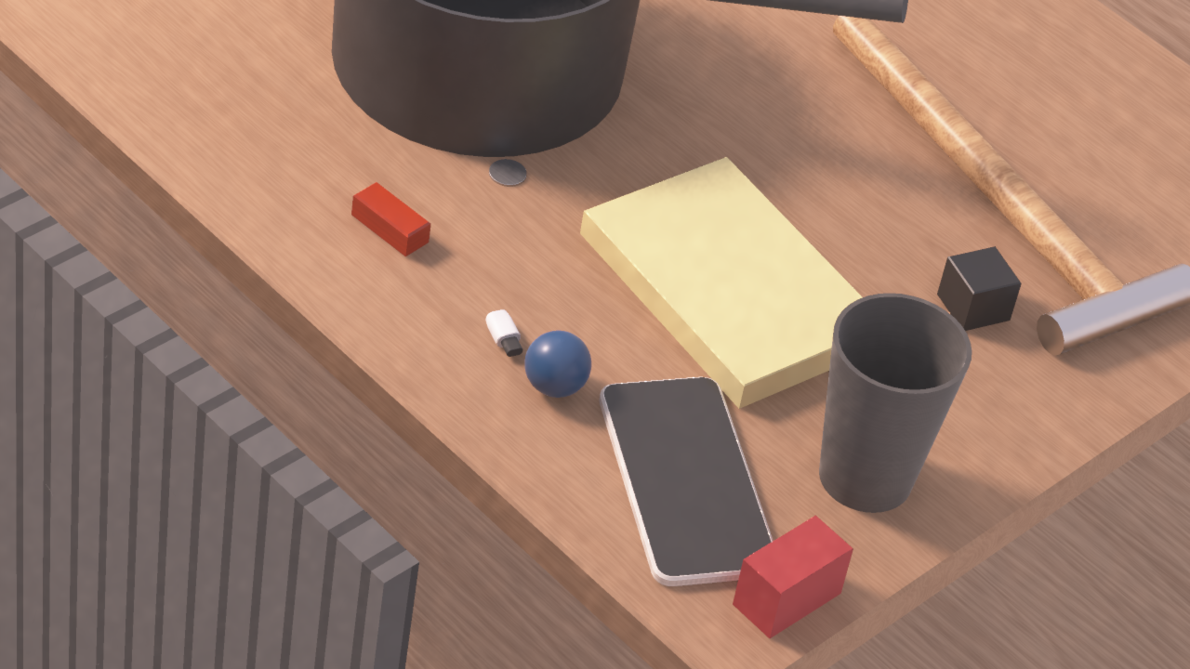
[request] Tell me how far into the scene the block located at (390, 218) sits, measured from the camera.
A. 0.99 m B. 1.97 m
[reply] B. 1.97 m
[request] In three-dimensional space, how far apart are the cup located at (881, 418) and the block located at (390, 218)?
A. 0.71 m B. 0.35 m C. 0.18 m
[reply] B. 0.35 m
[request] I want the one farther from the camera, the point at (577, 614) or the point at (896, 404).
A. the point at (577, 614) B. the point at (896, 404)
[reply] A. the point at (577, 614)
